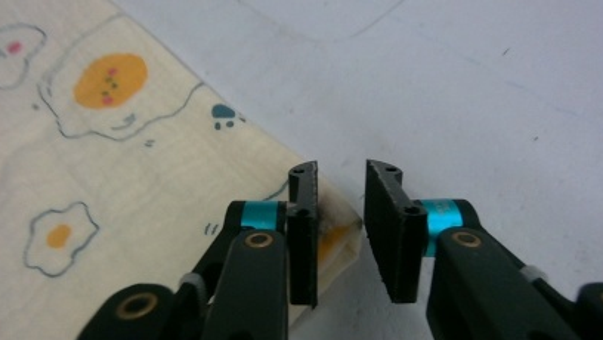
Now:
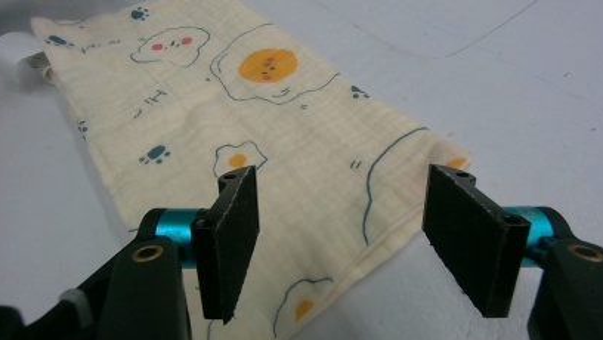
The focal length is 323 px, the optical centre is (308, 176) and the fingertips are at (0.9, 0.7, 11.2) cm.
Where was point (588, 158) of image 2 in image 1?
[526, 186]
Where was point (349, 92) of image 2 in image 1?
[210, 118]
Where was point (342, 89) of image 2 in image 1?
[201, 113]
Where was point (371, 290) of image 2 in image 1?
out of view
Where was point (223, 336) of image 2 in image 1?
out of view
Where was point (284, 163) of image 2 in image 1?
[120, 234]
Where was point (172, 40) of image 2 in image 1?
out of view
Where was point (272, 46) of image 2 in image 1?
[118, 50]
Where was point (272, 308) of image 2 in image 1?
out of view
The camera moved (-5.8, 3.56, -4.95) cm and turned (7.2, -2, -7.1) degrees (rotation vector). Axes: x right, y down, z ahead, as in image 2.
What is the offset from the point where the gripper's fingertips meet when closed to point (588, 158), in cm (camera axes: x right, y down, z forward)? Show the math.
In image 1: (526, 186)
Lens distortion: small
Without the rotation = (526, 186) rotated by (-7.2, 2, 7.1) degrees = (541, 257)
Disparity in y = 257 - 158 = 99 px
Pixels from centre = 257 - 176 = 81 px
Depth = (focal length * move down - pixels from centre * move ahead) / disparity = (323 * 3.56 - 81 * (-4.95)) / 99 = (1149.88 - (-400.95)) / 99 = 1550.83 / 99 = 15.7 cm
Right of the camera ~ 13.8 cm
Down from the camera ~ -0.9 cm
Offset = (right, down, depth) - fingertips = (13.8, -0.9, 15.7) - (0.9, 0.7, 11.2) = (12.9, -1.6, 4.5) cm
Between the fingers? no
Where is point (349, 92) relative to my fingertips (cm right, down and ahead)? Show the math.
In image 1: (210, 118)
Lens distortion: small
Without the rotation = (210, 118) rotated by (-7.2, 2, 7.1) degrees = (229, 149)
Disparity in x = 229 - 349 = -120 px
Pixels from centre = 229 - 308 = -79 px
Depth = (focal length * move right - pixels from centre * move ahead) / disparity = (323 * (-5.8) - (-79) * (-4.95)) / (-120) = (-1873.4 - 391.05) / (-120) = -2264.45 / (-120) = 18.9 cm
Right of the camera = (x - centre x) * depth / focal length = (349 - 308) * 18.9 / 323 = 2.4 cm
Down from the camera = (y - centre y) * depth / focal length = (92 - 176) * 18.9 / 323 = -4.9 cm
Offset = (right, down, depth) - fingertips = (2.4, -4.9, 18.9) - (0.9, 0.7, 11.2) = (1.5, -5.6, 7.7) cm
Between the fingers? no
